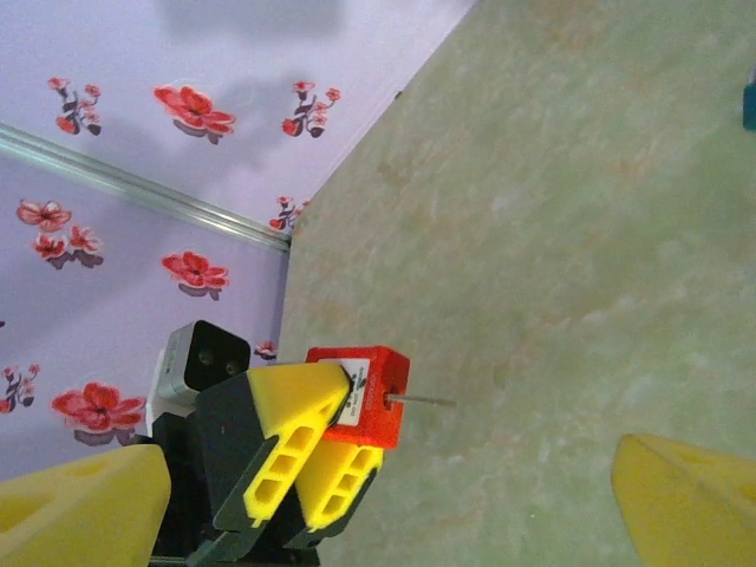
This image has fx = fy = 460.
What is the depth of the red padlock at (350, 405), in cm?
17.9
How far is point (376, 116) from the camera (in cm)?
70.0
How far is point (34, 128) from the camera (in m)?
0.72
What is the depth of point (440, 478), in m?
0.36
